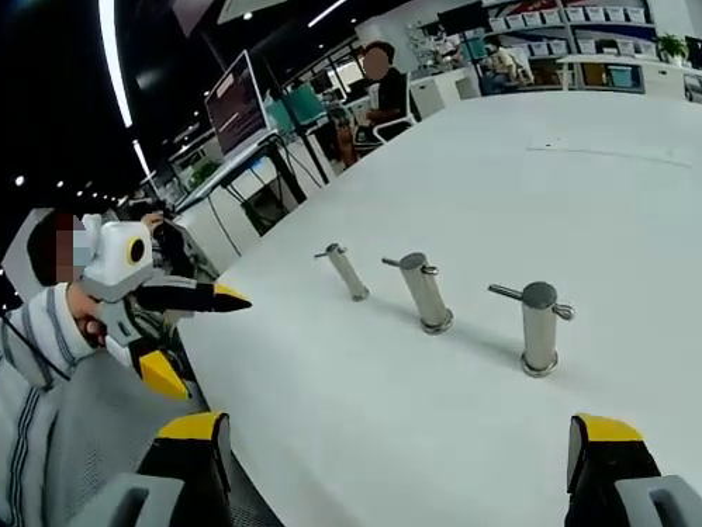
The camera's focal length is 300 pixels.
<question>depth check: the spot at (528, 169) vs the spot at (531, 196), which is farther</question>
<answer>the spot at (528, 169)</answer>
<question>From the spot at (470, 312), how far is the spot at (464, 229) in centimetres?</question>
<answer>about 12.2 cm</answer>
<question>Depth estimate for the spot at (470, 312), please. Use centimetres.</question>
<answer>about 21.9 cm</answer>
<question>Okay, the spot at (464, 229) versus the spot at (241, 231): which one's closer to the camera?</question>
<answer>the spot at (464, 229)</answer>
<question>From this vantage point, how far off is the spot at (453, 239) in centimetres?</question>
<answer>about 30.4 cm</answer>
